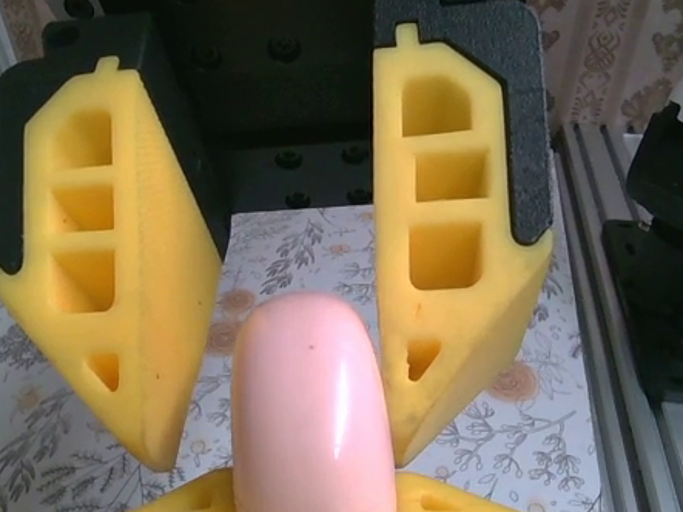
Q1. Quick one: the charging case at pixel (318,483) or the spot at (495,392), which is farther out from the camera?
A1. The spot at (495,392)

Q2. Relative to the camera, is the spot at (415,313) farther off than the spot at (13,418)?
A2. No

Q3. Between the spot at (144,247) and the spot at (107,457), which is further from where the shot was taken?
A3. The spot at (107,457)

